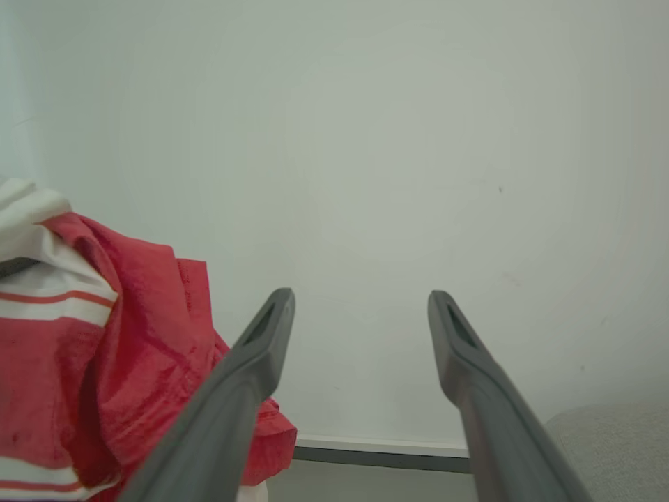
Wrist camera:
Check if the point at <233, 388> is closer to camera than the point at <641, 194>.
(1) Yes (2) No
1

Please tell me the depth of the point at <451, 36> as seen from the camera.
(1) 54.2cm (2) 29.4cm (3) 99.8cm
1

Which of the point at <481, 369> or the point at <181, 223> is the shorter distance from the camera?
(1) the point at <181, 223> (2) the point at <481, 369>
2

